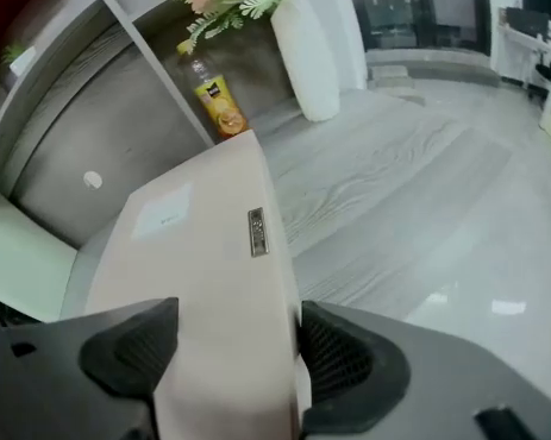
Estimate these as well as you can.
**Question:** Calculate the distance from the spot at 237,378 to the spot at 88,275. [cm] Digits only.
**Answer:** 44.9

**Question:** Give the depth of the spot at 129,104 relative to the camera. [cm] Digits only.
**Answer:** 25.3

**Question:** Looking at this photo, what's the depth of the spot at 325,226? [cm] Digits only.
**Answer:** 17.0

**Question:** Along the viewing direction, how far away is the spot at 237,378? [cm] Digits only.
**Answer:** 6.5

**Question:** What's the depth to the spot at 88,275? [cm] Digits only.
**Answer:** 26.2

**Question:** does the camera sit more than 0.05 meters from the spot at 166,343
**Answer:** Yes

